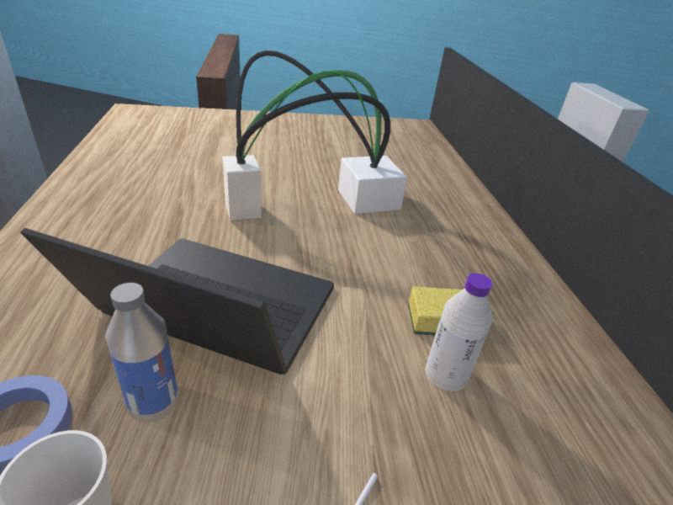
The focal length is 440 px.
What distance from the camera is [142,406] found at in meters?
0.509

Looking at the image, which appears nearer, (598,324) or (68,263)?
(68,263)

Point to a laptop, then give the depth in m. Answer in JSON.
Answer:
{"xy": [202, 303], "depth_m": 0.486}

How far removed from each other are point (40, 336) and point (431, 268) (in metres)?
0.638

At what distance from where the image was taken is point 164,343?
486mm

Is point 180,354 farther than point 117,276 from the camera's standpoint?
Yes

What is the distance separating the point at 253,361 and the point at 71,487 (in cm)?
23.5

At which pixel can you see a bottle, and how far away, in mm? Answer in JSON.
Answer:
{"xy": [141, 355], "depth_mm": 464}

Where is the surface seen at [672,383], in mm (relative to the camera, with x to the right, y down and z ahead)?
(463, 180, 610)

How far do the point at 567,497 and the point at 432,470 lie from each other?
0.499ft

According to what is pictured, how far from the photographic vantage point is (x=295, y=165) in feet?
3.766

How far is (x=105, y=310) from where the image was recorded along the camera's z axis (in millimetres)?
651

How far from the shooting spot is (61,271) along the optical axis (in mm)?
570

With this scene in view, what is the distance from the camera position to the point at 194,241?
2.665ft

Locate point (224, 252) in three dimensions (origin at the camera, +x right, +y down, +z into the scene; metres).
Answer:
(-0.202, -0.001, 0.795)

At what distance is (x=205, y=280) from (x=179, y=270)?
54 mm

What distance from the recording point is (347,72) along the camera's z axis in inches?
33.55

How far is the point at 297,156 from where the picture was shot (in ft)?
3.925
